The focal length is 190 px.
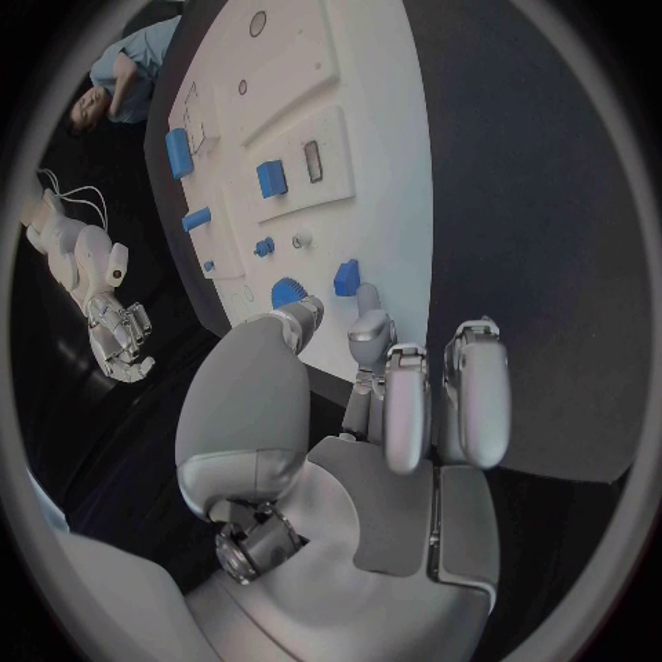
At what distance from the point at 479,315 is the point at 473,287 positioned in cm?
1.9

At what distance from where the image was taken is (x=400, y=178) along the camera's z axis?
0.323 ft

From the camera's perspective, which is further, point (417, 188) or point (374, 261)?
point (374, 261)

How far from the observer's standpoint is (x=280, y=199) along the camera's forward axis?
14.5 cm

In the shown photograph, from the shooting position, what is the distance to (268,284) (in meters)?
0.23

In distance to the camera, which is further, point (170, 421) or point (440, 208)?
point (170, 421)

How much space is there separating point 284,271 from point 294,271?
1.5 centimetres

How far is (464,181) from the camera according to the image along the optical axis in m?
0.08

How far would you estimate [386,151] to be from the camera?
0.09 m

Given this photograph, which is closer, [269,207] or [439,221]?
[439,221]

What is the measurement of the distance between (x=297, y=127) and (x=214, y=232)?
0.18 meters

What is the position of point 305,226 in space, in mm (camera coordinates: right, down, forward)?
(-25, -74, 156)

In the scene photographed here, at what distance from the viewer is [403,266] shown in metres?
0.13

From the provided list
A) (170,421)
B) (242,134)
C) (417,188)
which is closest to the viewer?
(417,188)

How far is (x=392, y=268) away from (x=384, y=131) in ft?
0.25

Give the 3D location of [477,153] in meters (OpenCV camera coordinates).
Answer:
(0.081, -0.081, 0.069)

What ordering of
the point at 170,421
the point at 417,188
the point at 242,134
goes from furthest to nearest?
the point at 170,421 > the point at 242,134 > the point at 417,188

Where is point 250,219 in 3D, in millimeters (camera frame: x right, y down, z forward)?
(-91, -99, 182)

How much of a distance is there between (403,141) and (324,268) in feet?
0.35

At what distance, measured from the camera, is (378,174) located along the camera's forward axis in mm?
104

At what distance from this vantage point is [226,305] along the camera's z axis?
0.32 metres

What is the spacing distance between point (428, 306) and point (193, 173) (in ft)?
1.09

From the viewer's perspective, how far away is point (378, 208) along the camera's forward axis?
0.383 ft
